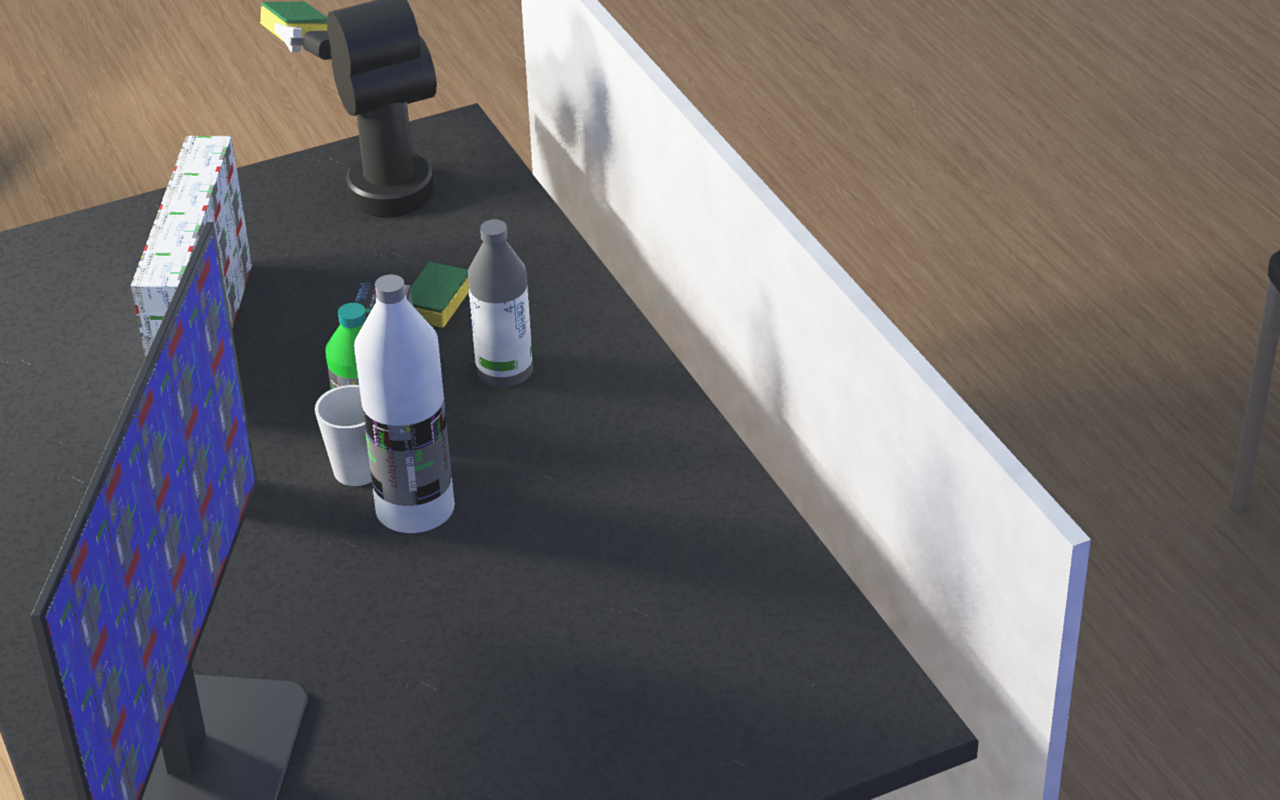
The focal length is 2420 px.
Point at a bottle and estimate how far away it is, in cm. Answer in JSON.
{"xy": [404, 413], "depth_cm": 256.8}
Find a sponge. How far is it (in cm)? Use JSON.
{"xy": [292, 16], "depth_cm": 334.3}
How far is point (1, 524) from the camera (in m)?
2.71
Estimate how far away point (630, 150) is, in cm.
308.0
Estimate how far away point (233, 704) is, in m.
2.47
